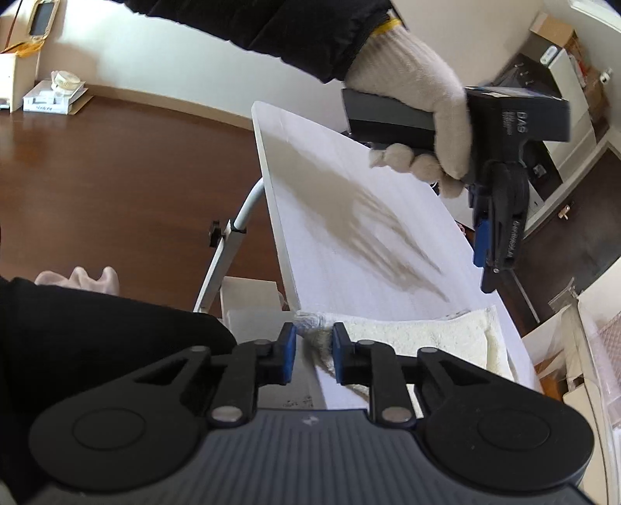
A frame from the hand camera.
distance from camera to the point at (x=448, y=331)? (Unit: cm) Use a full sentence. The camera sees the point at (x=448, y=331) at a depth of 20.9 cm.
I'd like the distance from the camera to the point at (x=228, y=121). (Unit: cm) Use a full sentence. The point at (x=228, y=121) appears at a camera distance of 160.1 cm.
Identify whichever of the point at (x=181, y=368) and the point at (x=318, y=299) lies farther from the camera. Use a full sentence. Comparing how far the point at (x=181, y=368) and the point at (x=318, y=299) are from the camera, the farther is the point at (x=318, y=299).
Determine whether the point at (x=516, y=305) is located at a distance greater than 160 cm from the camera. (yes/no) Yes
Now find how far the point at (x=228, y=121) is from the point at (x=181, y=368). (Unit: cm) Use a full sentence. The real-world distance between the point at (x=181, y=368) and the point at (x=228, y=121) is approximately 184.8 cm.
Which is farther out, the point at (x=241, y=225) or the point at (x=116, y=93)? Use a full sentence. Between the point at (x=116, y=93) and the point at (x=241, y=225), the one that lies farther from the camera is the point at (x=116, y=93).
Estimate the real-world distance between the point at (x=241, y=225) and the point at (x=448, y=331). (Unit: cm) Use a full sentence. The distance separating the point at (x=241, y=225) and the point at (x=448, y=331) is roughly 29.9 cm.
